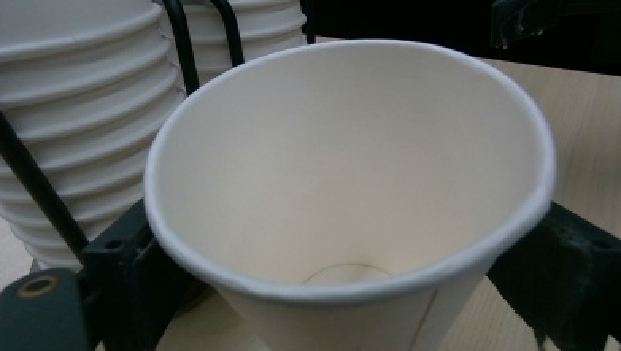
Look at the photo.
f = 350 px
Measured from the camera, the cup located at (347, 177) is 11.8 cm away.
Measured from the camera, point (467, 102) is 8.1 cm away.
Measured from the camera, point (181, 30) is 14.4 cm away.
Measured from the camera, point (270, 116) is 10.1 cm away.
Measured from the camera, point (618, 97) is 30.9 cm away.
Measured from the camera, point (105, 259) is 6.2 cm away.
